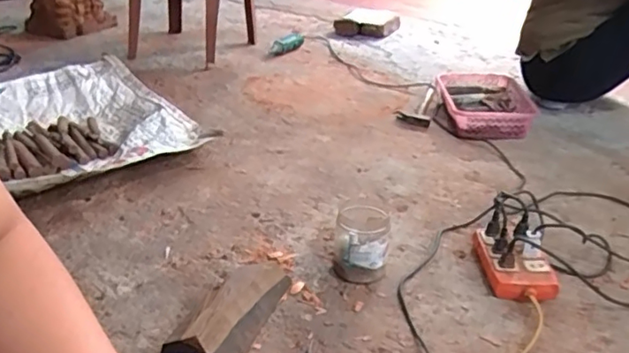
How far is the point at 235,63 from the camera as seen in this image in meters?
1.829

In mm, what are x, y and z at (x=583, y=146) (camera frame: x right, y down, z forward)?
(673, -76, 1464)

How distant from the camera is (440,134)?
1518 millimetres

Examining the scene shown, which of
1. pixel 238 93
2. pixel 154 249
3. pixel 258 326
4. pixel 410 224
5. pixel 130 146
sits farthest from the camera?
pixel 238 93

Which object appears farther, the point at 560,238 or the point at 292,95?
the point at 292,95

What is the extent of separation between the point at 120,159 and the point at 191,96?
0.439 m

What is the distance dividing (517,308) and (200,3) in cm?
166.7

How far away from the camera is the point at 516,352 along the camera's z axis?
33.60 inches

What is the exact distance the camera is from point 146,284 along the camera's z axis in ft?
3.065

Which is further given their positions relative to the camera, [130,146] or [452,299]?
[130,146]

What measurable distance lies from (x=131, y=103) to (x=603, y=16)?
3.846ft

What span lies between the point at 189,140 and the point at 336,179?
33.5cm

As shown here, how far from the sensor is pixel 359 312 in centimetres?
90.4

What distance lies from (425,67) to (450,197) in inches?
29.29

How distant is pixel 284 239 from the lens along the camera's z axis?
42.35 inches

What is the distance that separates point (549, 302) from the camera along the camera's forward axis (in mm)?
944

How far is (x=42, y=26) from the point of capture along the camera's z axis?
1.828 metres

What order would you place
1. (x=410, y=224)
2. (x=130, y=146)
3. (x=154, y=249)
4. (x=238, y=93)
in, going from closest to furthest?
(x=154, y=249), (x=410, y=224), (x=130, y=146), (x=238, y=93)

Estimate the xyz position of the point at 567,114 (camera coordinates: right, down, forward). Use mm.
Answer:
(694, -171, 1606)

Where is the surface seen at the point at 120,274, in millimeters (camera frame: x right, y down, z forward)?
(-315, 159, 952)

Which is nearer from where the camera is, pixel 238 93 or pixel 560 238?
pixel 560 238

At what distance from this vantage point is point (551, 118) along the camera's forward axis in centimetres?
160.5

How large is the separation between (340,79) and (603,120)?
74.1 cm
